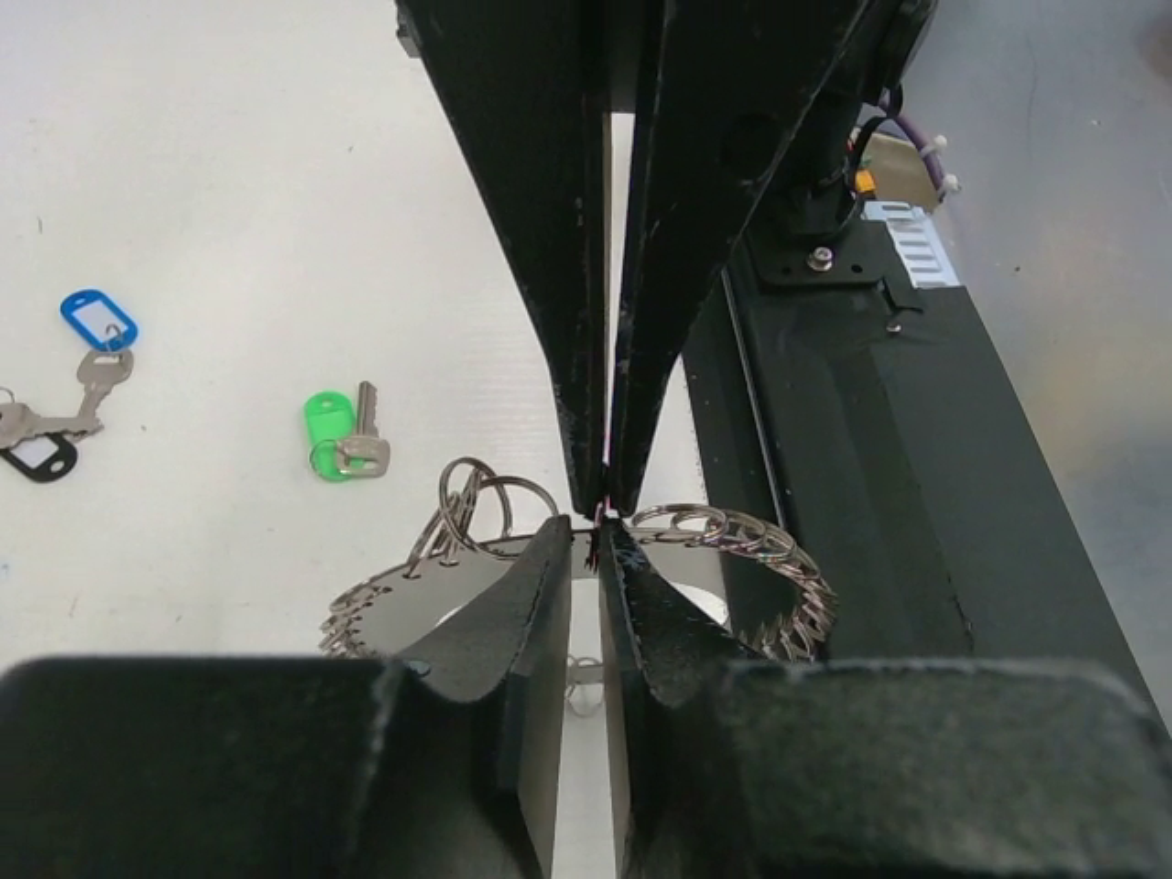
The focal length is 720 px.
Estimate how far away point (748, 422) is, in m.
0.36
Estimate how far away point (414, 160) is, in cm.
43.4
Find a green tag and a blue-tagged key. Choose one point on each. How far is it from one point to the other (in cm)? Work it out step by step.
Green tag: pixel (326, 411), depth ≈ 33.8 cm
Blue-tagged key: pixel (92, 312), depth ≈ 36.1 cm
Difference in the image plane ≈ 13.9 cm
Depth difference = 36.1 − 33.8 = 2.3 cm
Straight-line distance = √(difference in the image plane² + depth difference²) = √(13.9² + 2.3²) = 14.1 cm
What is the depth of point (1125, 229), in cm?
43.3
